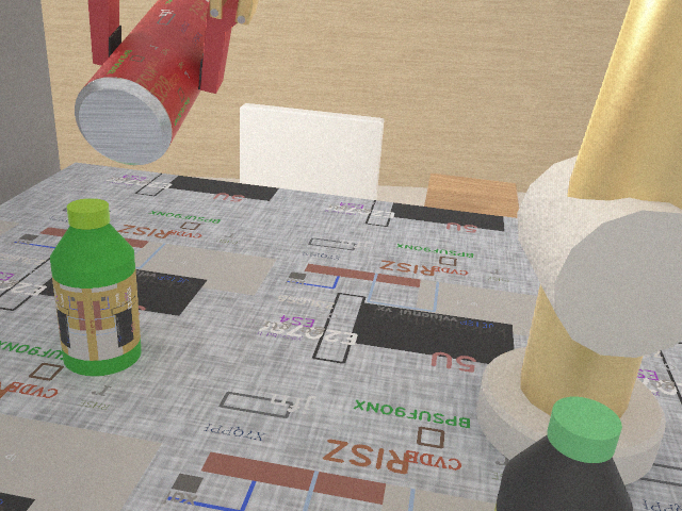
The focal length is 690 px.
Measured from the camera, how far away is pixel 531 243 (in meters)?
0.474

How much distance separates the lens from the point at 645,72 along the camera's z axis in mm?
389

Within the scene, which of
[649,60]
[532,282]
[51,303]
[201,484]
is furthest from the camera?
[532,282]

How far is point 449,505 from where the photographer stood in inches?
17.80

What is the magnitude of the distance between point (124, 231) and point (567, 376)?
0.535 metres

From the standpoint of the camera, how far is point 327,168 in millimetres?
1708

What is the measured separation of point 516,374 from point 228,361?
0.235 m

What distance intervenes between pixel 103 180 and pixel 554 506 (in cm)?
79.4

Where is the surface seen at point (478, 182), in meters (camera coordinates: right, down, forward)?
(0.481, -0.254, 2.406)

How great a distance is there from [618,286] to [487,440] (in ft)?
0.539

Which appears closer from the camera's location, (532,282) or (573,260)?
(573,260)

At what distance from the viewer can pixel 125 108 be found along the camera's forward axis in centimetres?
36.1

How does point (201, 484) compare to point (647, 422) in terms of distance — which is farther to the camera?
point (647, 422)

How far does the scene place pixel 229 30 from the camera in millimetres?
399

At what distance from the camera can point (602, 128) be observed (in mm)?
417

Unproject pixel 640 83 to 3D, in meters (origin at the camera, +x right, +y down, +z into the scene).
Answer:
(0.170, -0.098, 0.392)

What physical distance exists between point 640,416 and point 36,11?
2.856 feet

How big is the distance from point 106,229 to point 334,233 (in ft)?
1.161

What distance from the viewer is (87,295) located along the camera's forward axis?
519mm

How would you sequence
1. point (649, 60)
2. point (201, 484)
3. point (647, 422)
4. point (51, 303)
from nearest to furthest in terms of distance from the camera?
point (649, 60) → point (201, 484) → point (647, 422) → point (51, 303)

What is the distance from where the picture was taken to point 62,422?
500mm

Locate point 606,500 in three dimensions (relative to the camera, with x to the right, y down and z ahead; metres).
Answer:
(0.117, 0.108, 0.305)

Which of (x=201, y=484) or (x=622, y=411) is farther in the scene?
(x=622, y=411)
